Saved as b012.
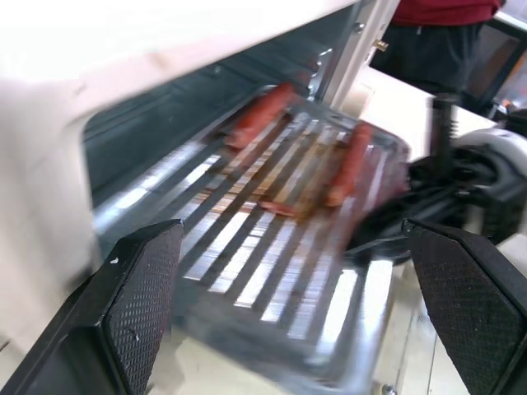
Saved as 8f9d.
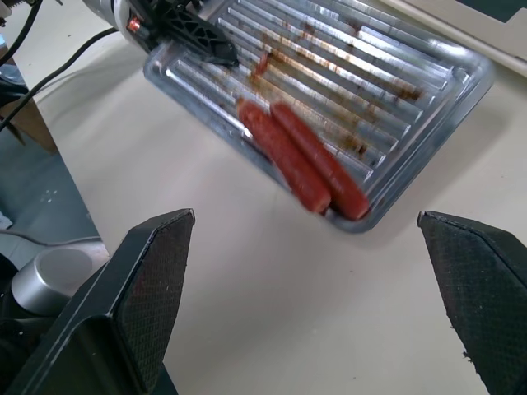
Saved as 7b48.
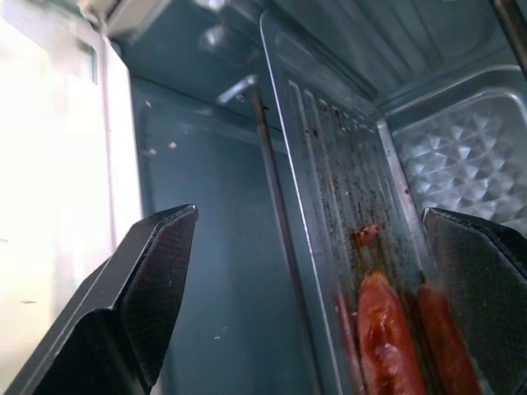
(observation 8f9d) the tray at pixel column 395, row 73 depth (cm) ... 23.6
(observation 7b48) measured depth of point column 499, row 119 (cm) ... 23.7
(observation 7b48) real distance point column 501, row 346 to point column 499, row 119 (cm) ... 22.9
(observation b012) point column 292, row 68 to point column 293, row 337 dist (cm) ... 24.2
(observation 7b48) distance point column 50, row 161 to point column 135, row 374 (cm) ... 12.9
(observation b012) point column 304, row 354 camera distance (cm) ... 13.6
